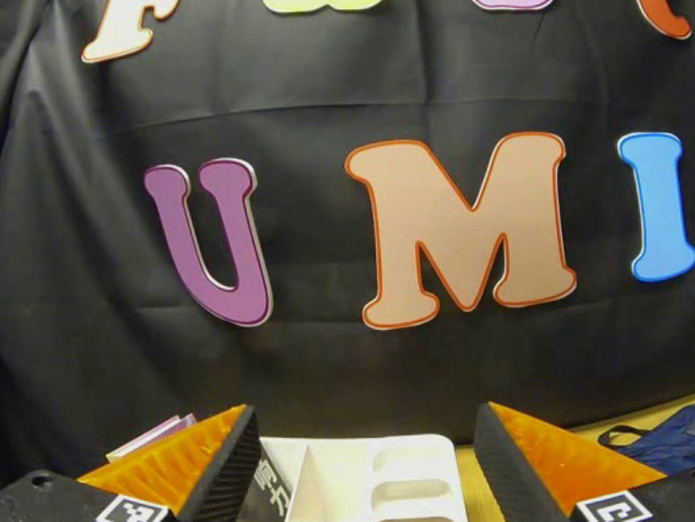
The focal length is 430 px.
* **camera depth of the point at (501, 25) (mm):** 567
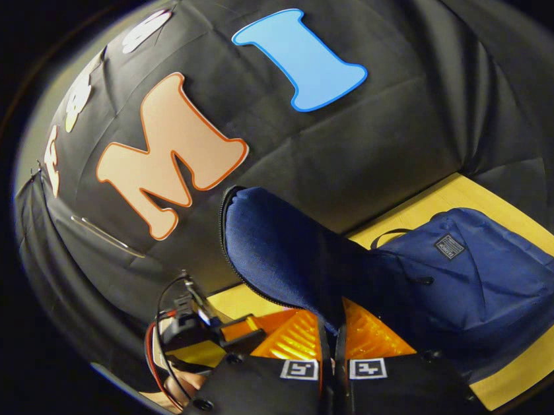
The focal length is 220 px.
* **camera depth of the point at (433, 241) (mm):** 255
